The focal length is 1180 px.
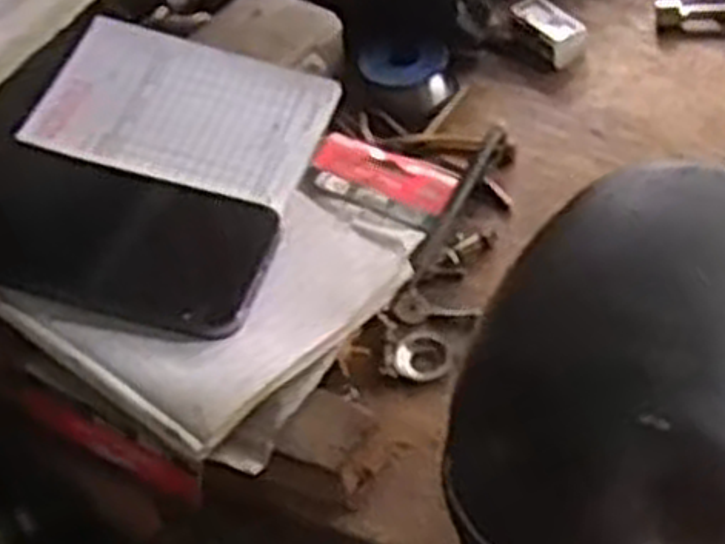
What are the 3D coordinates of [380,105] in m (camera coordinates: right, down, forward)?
(0.012, -0.101, 0.734)

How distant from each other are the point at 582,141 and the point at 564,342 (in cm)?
32.4

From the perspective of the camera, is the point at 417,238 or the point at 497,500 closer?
the point at 497,500

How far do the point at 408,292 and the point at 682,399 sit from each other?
0.921 feet

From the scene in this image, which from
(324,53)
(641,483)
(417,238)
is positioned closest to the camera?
(641,483)

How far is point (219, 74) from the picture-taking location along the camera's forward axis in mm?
690

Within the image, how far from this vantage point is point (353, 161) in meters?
0.702

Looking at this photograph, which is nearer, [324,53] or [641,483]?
[641,483]

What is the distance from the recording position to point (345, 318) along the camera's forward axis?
59.2cm

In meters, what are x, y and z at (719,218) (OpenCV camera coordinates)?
(0.130, -0.020, 0.421)

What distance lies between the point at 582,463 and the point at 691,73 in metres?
0.415

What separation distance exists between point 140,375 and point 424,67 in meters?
0.280

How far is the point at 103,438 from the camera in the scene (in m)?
0.603

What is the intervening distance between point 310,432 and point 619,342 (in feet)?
0.658

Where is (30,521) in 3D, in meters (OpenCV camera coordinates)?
(-0.210, 0.159, 0.772)

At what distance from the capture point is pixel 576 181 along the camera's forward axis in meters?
0.683

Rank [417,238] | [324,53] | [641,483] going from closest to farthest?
[641,483] → [417,238] → [324,53]

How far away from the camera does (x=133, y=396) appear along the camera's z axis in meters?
0.564

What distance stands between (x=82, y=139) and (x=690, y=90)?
36.1cm

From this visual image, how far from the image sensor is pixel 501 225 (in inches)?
26.24

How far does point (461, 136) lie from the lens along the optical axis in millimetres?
723

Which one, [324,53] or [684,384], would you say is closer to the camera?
[684,384]

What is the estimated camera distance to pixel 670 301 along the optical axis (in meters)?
0.399
